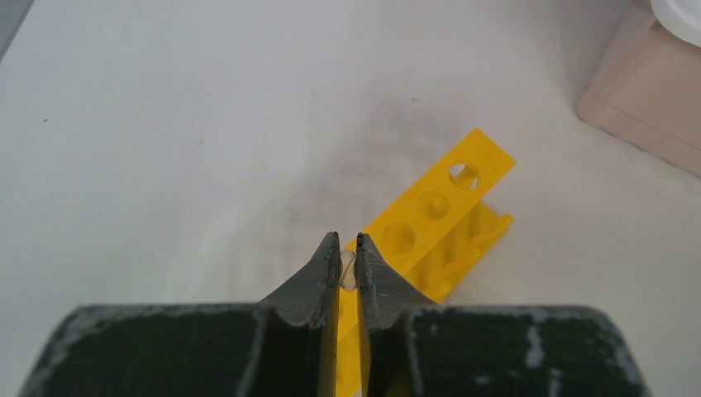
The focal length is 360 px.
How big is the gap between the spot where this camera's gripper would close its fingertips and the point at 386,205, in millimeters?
184

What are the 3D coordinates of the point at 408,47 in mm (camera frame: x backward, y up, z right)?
(-395, 170, 63)

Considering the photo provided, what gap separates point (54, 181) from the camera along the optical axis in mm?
335

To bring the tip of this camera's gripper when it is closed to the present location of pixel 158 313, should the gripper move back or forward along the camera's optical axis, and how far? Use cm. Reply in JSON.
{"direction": "back", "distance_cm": 11.6}

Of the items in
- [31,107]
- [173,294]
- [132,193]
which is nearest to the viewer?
[173,294]

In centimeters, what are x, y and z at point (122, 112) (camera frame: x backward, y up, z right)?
(-36.3, 9.1, -23.7)

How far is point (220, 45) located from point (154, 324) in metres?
0.424

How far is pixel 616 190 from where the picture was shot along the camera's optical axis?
1.108ft

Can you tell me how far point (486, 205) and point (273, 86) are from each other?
248mm

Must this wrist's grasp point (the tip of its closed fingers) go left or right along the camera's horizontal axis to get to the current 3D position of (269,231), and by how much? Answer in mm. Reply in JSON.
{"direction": "left", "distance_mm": 73}

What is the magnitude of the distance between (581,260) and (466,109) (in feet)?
0.586

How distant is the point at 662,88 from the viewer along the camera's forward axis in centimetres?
27.8

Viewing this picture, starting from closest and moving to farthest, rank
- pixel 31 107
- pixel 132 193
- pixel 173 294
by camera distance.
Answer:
pixel 173 294 → pixel 132 193 → pixel 31 107

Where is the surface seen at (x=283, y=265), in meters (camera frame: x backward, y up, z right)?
(-0.310, -0.058, -0.060)

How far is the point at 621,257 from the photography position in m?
0.316

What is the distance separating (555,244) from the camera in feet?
1.047

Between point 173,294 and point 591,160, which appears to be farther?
point 591,160

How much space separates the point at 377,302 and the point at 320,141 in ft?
0.943

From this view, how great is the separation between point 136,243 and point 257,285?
0.117 metres

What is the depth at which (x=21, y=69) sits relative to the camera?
38.0 centimetres

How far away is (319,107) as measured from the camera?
367 millimetres

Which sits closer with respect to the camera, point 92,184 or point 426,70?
point 92,184

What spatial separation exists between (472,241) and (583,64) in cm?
25.3

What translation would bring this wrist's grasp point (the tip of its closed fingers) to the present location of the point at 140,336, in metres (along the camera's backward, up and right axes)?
(0.117, 0.005, -0.018)

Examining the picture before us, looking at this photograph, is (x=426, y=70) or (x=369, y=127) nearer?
(x=369, y=127)

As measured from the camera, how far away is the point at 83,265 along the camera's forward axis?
0.309 meters

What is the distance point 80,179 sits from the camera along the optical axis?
13.24 inches
